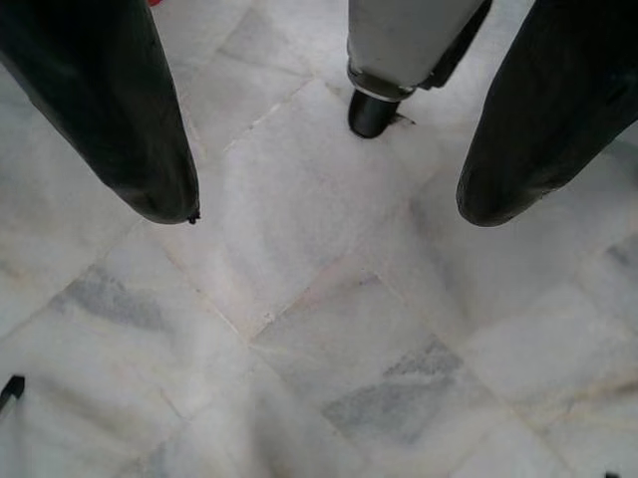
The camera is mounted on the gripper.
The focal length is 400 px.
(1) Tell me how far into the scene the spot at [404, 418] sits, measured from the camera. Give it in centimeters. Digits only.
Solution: 69
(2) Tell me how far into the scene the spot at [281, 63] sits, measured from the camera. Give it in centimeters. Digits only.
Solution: 62
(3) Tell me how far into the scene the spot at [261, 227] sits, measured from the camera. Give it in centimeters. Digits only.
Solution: 66
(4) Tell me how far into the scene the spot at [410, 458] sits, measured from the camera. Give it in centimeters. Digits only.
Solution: 70
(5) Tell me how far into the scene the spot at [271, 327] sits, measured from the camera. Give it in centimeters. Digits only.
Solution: 68
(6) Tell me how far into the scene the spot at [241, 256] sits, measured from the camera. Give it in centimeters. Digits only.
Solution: 67
